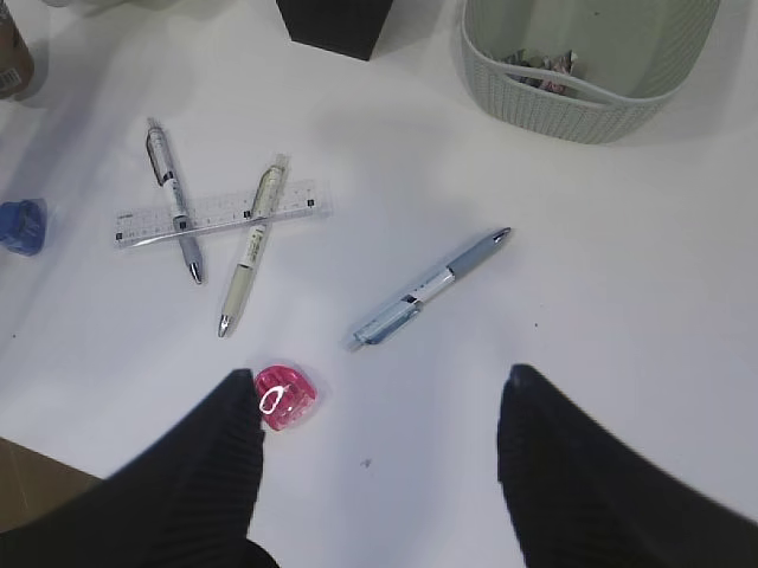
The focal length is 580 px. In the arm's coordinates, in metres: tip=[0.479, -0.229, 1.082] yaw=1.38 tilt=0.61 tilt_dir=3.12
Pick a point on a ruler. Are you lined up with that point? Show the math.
Ruler: pixel (148, 225)
Going straight down, the gripper lands at: (416, 367)
Gap right in the picture ≈ -0.206 m
Gap up in the picture ≈ 0.111 m
Picture right, in the arm's axes = (cos(yaw), sin(yaw)) = (cos(1.38), sin(1.38)) = (0.190, 0.982)
Picture up, in the arm's axes = (-sin(yaw), cos(yaw)) = (-0.982, 0.190)
Move = gap right × picture right + gap up × picture up = -0.206 × (0.190, 0.982) + 0.111 × (-0.982, 0.190) = (-0.148, -0.181) m
Goal = tip + move = (0.479, -0.229) + (-0.148, -0.181) = (0.331, -0.410) m
Distance to move = √((-0.148)² + (-0.181)²) = 0.234 m
Lined up (within 0.02 m)? 0.234 ≥ 0.02, so no
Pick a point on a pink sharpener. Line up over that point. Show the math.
Pink sharpener: pixel (286, 391)
Going straight down, the gripper lands at: (416, 367)
Gap right in the picture ≈ -0.089 m
Gap up in the picture ≈ -0.015 m
Picture right, in the arm's axes = (cos(yaw), sin(yaw)) = (cos(1.38), sin(1.38)) = (0.190, 0.982)
Picture up, in the arm's axes = (-sin(yaw), cos(yaw)) = (-0.982, 0.190)
Move = gap right × picture right + gap up × picture up = -0.089 × (0.190, 0.982) + (-0.015) × (-0.982, 0.190) = (-0.002, -0.090) m
Goal = tip + move = (0.479, -0.229) + (-0.002, -0.090) = (0.477, -0.319) m
Distance to move = √((-0.002)² + (-0.090)²) = 0.090 m
Lined up before moving (within 0.02 m)? 0.090 ≥ 0.02, so no
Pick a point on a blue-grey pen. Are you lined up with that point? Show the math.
Blue-grey pen: pixel (404, 310)
Going straight down, the gripper lands at: (416, 367)
Gap right in the picture ≈ -0.007 m
Gap up in the picture ≈ 0.040 m
Picture right, in the arm's axes = (cos(yaw), sin(yaw)) = (cos(1.38), sin(1.38)) = (0.190, 0.982)
Picture up, in the arm's axes = (-sin(yaw), cos(yaw)) = (-0.982, 0.190)
Move = gap right × picture right + gap up × picture up = -0.007 × (0.190, 0.982) + 0.040 × (-0.982, 0.190) = (-0.041, 0.001) m
Goal = tip + move = (0.479, -0.229) + (-0.041, 0.001) = (0.438, -0.228) m
Distance to move = √((-0.041)² + 0.001²) = 0.041 m
Lined up (within 0.02 m)? 0.041 ≥ 0.02, so no
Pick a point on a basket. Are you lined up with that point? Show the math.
Basket: pixel (637, 47)
Going straight down, the gripper lands at: (416, 367)
Gap right in the picture ≈ 0.177 m
Gap up in the picture ≈ 0.244 m
Picture right, in the arm's axes = (cos(yaw), sin(yaw)) = (cos(1.38), sin(1.38)) = (0.190, 0.982)
Picture up, in the arm's axes = (-sin(yaw), cos(yaw)) = (-0.982, 0.190)
Move = gap right × picture right + gap up × picture up = 0.177 × (0.190, 0.982) + 0.244 × (-0.982, 0.190) = (-0.206, 0.220) m
Goal = tip + move = (0.479, -0.229) + (-0.206, 0.220) = (0.273, -0.009) m
Distance to move = √((-0.206)² + 0.220²) = 0.301 m
Lined up (within 0.02 m)? 0.301 ≥ 0.02, so no
